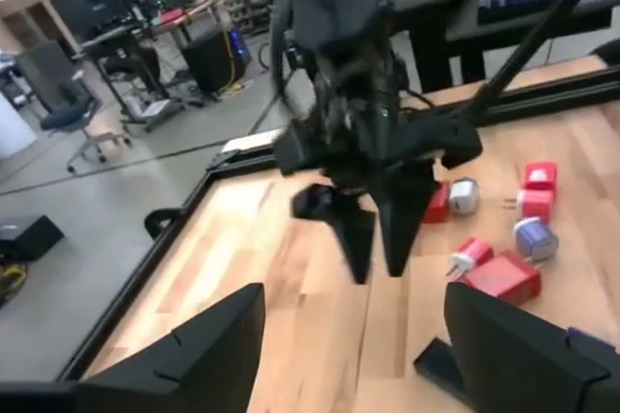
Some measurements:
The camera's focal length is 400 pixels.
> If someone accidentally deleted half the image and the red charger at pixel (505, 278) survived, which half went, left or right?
left
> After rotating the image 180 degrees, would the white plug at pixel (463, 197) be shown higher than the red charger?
no
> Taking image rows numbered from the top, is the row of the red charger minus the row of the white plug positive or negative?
positive
